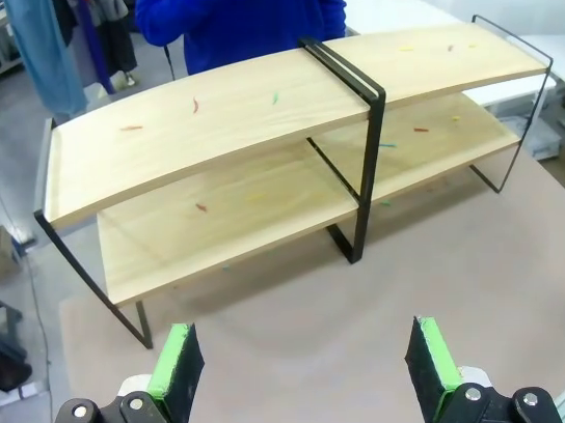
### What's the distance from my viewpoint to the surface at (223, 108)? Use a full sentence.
Looking through the camera, the surface at (223, 108) is about 0.453 m away.

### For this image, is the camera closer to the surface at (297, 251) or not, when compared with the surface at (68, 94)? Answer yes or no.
Yes

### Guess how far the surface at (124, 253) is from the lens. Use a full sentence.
Measured from the camera, the surface at (124, 253) is 0.542 m away.

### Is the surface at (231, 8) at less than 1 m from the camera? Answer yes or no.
Yes

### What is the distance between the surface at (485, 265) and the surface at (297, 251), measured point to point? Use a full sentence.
The surface at (297, 251) lies at a distance from the surface at (485, 265) of about 0.377 m.

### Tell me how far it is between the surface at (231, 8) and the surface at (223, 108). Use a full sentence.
The distance from the surface at (231, 8) to the surface at (223, 108) is 0.466 m.

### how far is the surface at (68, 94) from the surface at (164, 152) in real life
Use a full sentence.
The Euclidean distance from the surface at (164, 152) to the surface at (68, 94) measures 2.503 m.

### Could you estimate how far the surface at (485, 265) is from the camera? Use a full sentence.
The range from the camera to the surface at (485, 265) is 0.665 m.

